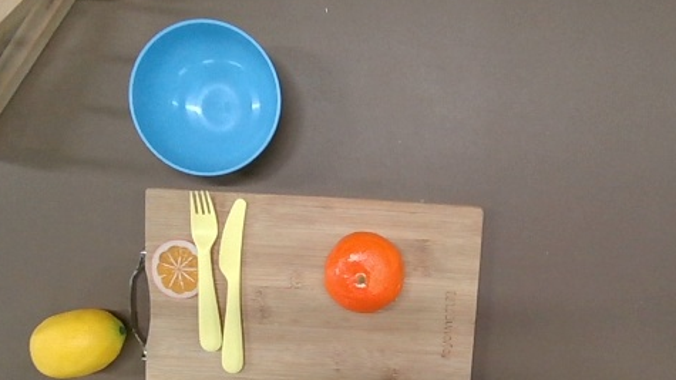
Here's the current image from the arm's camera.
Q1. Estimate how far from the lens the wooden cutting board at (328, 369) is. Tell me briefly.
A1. Around 557 millimeters.

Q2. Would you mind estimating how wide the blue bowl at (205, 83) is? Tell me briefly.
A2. About 132 millimeters across.

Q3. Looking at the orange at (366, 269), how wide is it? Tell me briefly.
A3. Close to 69 millimeters.

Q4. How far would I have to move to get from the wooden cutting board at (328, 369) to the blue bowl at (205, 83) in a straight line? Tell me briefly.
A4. About 302 millimeters.

